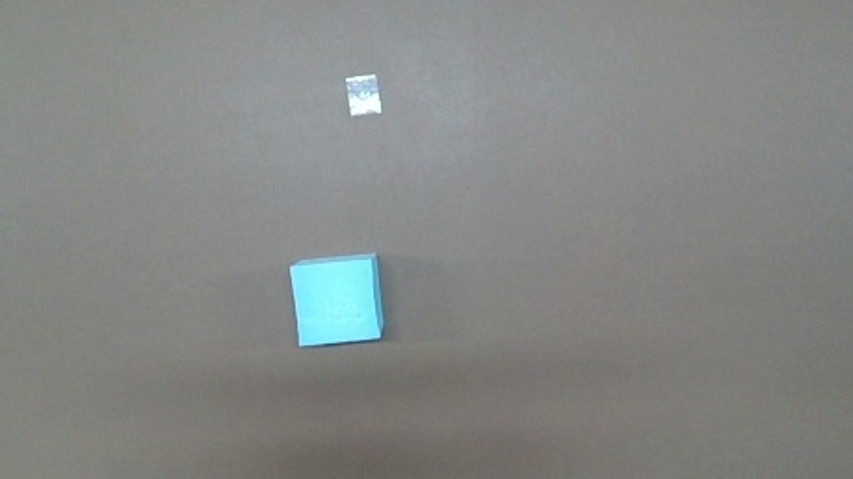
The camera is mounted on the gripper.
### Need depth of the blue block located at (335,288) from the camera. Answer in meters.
0.537

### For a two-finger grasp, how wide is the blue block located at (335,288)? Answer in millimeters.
64

